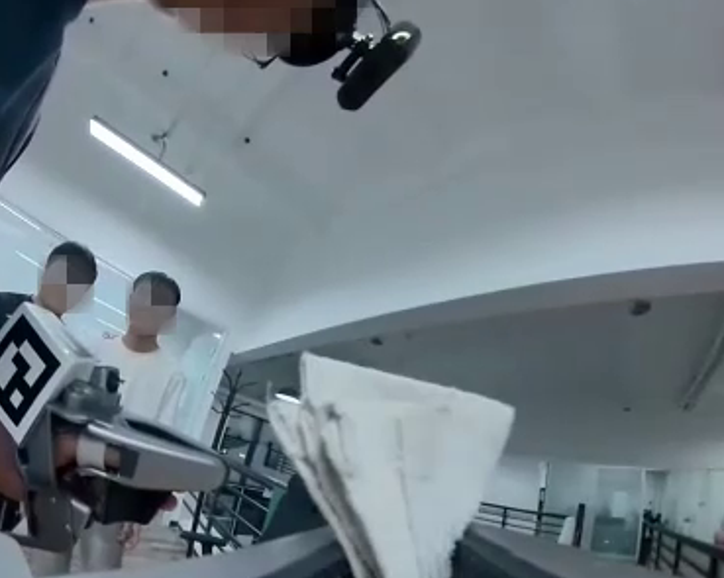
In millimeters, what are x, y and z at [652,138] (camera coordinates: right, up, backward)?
(1586, 1021, -1223)

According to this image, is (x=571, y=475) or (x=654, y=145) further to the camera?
(x=571, y=475)

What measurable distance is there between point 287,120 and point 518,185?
2.15 metres

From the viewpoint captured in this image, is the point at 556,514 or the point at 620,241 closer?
the point at 620,241

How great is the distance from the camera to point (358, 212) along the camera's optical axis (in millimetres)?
3118

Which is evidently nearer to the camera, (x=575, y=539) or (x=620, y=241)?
(x=620, y=241)

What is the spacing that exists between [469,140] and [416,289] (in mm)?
1495

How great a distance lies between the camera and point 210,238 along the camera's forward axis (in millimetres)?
3852

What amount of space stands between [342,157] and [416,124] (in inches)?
30.88

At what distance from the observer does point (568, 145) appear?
165.3 cm

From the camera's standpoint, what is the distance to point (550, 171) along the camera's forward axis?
1610 millimetres

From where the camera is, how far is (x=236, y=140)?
304.1 cm

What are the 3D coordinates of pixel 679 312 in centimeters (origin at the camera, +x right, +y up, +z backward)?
(339.7, -1.1, -214.9)

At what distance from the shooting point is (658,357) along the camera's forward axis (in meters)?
2.66

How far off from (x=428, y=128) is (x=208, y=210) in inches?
106.94

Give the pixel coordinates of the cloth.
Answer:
(387, 535)

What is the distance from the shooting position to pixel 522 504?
4769 millimetres

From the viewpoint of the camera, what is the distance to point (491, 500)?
206.88 inches
